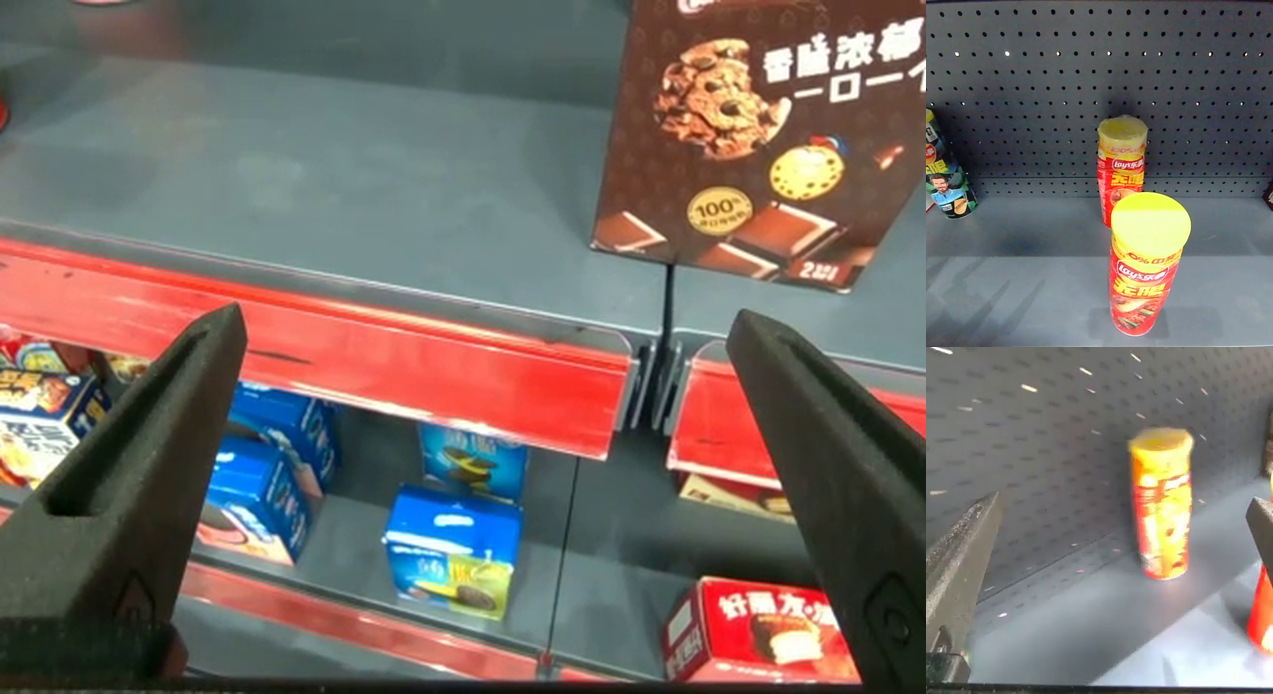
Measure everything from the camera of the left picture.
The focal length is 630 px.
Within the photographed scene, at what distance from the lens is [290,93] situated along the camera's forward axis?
321 mm

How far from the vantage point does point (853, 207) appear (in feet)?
0.64

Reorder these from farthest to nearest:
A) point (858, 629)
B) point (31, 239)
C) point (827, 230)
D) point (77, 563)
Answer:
point (31, 239), point (827, 230), point (858, 629), point (77, 563)

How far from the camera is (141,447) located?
8.4 centimetres

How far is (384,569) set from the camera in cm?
58.0

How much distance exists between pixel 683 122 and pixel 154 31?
1.102 ft

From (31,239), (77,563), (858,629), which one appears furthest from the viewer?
(31,239)

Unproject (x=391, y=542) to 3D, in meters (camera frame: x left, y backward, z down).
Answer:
(0.055, -0.480, 0.150)

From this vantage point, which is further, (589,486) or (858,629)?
(589,486)

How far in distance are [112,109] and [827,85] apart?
0.32 meters

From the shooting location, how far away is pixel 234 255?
0.24 metres

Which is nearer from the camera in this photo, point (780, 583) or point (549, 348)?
point (549, 348)

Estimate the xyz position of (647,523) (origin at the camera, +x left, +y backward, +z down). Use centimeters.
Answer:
(-17.7, -61.1, 17.0)

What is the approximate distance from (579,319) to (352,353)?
0.279 feet

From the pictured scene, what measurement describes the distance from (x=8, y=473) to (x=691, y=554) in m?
0.67

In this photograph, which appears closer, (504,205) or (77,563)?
(77,563)

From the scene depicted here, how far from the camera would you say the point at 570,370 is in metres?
0.22

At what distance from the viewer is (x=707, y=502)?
621 mm

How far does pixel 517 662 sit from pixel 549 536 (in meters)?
0.11

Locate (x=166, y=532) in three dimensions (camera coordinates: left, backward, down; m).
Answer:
(0.040, -0.084, 0.025)

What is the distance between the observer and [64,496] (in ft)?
0.25

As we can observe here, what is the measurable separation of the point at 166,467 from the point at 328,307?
5.89 inches

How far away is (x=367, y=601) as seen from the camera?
22.27 inches
